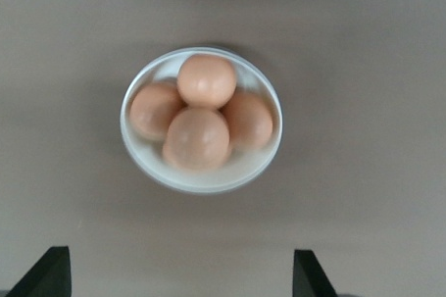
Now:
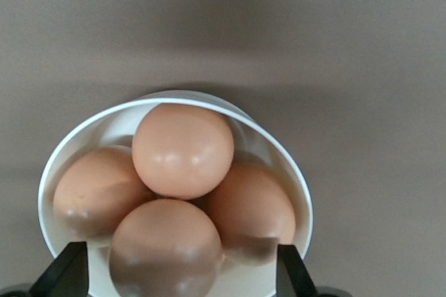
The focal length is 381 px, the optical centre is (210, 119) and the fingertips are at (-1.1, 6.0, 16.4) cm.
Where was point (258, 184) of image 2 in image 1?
[250, 103]
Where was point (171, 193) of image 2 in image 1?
[200, 105]
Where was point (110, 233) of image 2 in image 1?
[165, 128]
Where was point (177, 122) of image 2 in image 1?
[204, 64]
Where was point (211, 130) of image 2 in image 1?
[223, 70]
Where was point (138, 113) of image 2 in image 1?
[178, 60]
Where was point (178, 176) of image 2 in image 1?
[205, 95]
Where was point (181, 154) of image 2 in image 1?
[206, 83]
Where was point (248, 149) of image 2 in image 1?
[246, 85]
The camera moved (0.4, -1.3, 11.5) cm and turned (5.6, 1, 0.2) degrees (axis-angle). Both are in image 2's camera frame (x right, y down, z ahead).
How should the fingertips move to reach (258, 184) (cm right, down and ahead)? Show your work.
Same point in image 1: (250, 103)
Lens distortion: small
Without the rotation = (250, 103) rotated by (-5.6, -1, -0.2) degrees = (243, 140)
Disparity in y = 140 - 184 = -44 px
Pixels from centre = 140 - 119 = 21 px
Depth = (focal length * move down - pixels from centre * move ahead) / disparity = (381 * (-1.3) - 21 * 11.5) / (-44) = (-495.3 - 241.5) / (-44) = -736.8 / (-44) = 16.7 cm
Right of the camera = (x - centre x) * depth / focal length = (258 - 210) * 16.7 / 381 = 2.1 cm
Down from the camera = (y - centre y) * depth / focal length = (184 - 119) * 16.7 / 381 = 2.8 cm
From the fingertips = (right, down, depth) - fingertips = (2.1, 2.8, 16.7) - (-1.1, 6.0, 16.4) = (3.2, -3.2, 0.3) cm
Would the fingertips close on that exact spot? no
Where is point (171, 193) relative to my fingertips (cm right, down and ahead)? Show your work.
Same point in image 1: (200, 105)
Lens distortion: small
Without the rotation = (200, 105) rotated by (-5.6, -1, -0.2) degrees = (193, 142)
Disparity in y = 142 - 193 = -51 px
Pixels from centre = 142 - 119 = 23 px
Depth = (focal length * move down - pixels from centre * move ahead) / disparity = (381 * (-1.3) - 23 * 11.5) / (-51) = (-495.3 - 264.5) / (-51) = -759.8 / (-51) = 14.9 cm
Right of the camera = (x - centre x) * depth / focal length = (171 - 210) * 14.9 / 381 = -1.5 cm
Down from the camera = (y - centre y) * depth / focal length = (193 - 119) * 14.9 / 381 = 2.9 cm
From the fingertips = (right, down, depth) - fingertips = (-1.5, 2.9, 14.9) - (-1.1, 6.0, 16.4) = (-0.4, -3.1, -1.5) cm
Would the fingertips close on that exact spot? no
